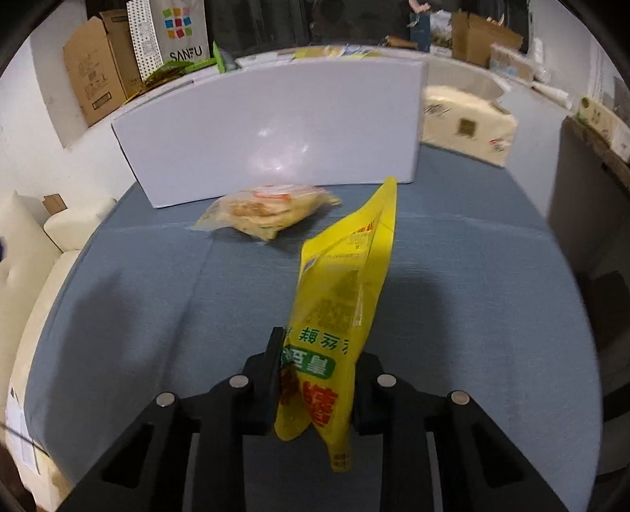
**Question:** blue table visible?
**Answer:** Yes.

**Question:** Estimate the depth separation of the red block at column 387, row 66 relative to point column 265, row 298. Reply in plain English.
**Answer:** This photo doesn't show any red block.

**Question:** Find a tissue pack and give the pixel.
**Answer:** column 465, row 123

